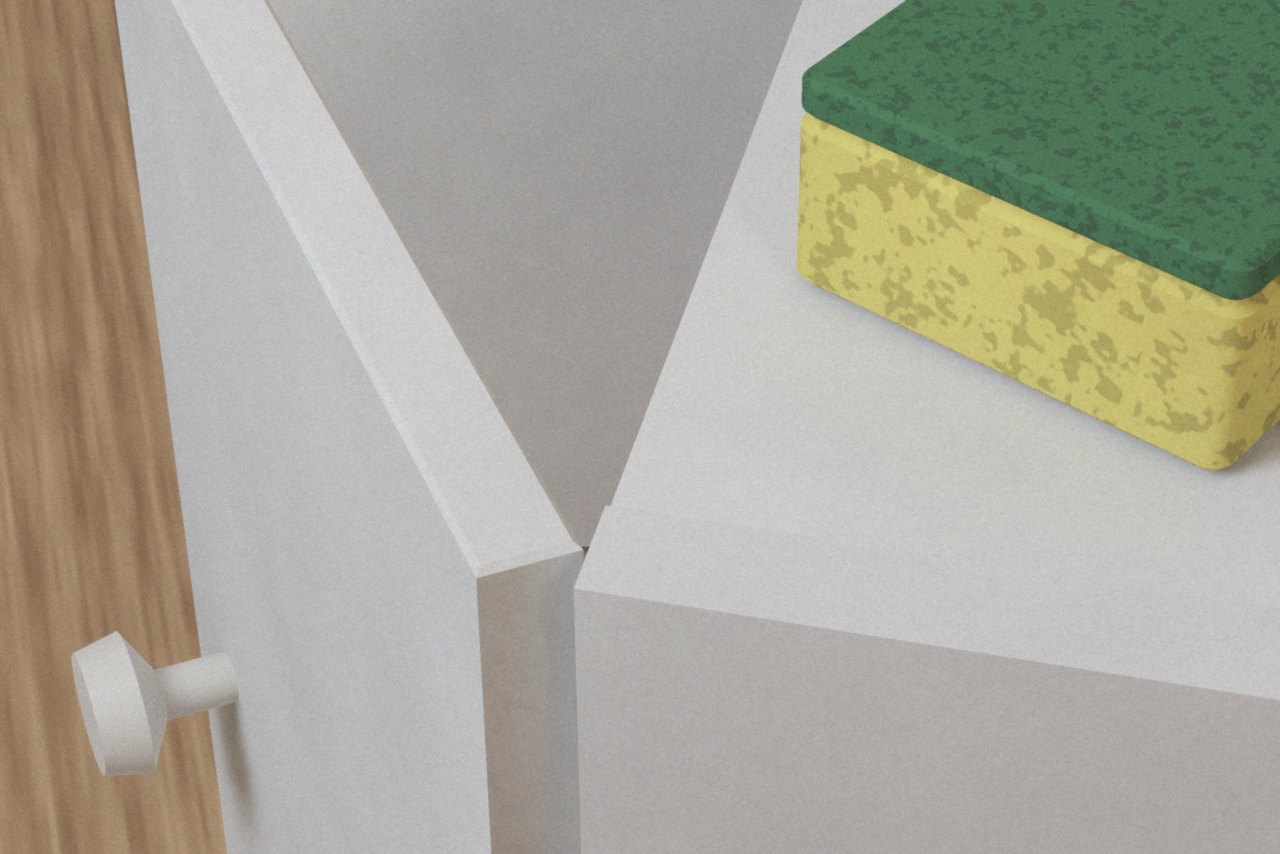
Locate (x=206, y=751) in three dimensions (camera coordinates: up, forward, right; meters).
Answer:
(-0.084, 0.819, -0.112)

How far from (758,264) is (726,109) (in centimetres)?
35.9

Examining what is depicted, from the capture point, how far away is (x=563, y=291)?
81.9cm

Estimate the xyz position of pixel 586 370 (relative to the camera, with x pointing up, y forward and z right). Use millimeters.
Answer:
(15, 836, -14)

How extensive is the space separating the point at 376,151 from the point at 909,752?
0.424 metres

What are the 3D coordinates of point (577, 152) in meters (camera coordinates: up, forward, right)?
(0.069, 0.792, -0.016)

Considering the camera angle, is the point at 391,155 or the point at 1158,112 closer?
the point at 1158,112

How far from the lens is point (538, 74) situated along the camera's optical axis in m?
0.776

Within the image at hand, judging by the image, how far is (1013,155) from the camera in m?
0.395

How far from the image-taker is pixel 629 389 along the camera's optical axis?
84.2 cm

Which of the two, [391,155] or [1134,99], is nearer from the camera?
[1134,99]

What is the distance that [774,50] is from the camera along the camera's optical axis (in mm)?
780

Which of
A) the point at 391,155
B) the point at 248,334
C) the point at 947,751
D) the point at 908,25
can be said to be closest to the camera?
the point at 947,751

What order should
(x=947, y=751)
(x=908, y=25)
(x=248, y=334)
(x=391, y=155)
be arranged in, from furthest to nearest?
(x=391, y=155) > (x=248, y=334) > (x=908, y=25) > (x=947, y=751)

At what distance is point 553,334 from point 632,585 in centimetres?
44.7

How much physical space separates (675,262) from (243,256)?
34.0 centimetres

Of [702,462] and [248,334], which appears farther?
[248,334]

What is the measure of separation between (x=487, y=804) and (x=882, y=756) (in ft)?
0.184

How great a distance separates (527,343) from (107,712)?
0.262m

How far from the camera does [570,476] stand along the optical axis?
2.818 feet

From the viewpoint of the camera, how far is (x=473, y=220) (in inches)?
31.56

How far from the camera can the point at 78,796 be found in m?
0.807

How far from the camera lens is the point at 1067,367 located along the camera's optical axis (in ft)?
1.325
